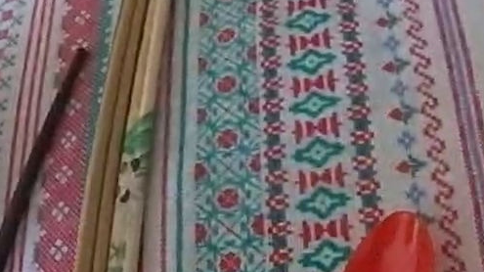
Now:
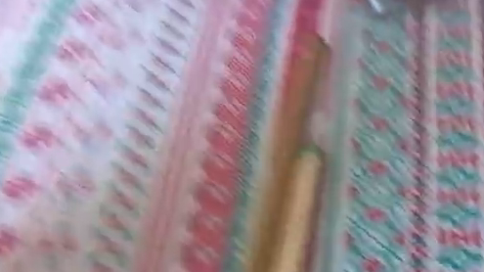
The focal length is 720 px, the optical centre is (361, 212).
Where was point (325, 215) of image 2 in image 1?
[178, 45]
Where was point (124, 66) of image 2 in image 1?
out of view
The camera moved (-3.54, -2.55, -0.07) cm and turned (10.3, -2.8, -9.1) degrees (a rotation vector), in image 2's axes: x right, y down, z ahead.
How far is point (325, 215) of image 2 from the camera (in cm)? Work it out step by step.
Same point in image 1: (178, 45)
Lens distortion: too large to triangulate
Estimated depth ≈ 27.3 cm
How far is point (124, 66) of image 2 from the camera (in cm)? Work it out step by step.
Same point in image 1: out of view, so can't triangulate
Estimated depth ≈ 34.2 cm
